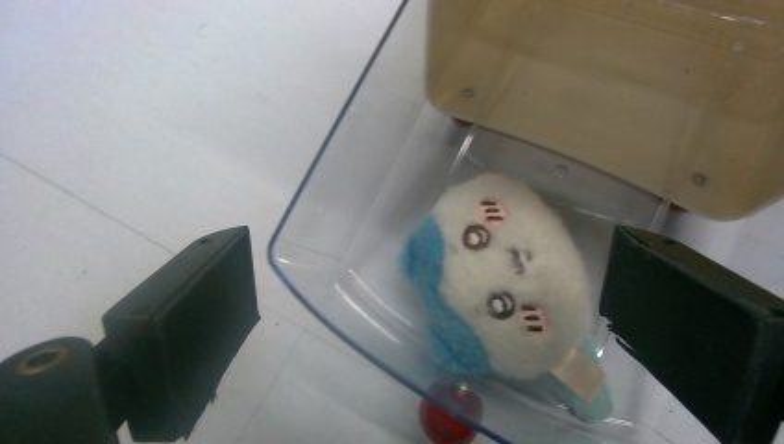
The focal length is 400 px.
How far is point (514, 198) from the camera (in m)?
0.124
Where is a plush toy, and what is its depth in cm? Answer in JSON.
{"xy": [494, 269], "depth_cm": 11.7}
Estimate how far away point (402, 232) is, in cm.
16.9
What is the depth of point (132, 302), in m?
0.064
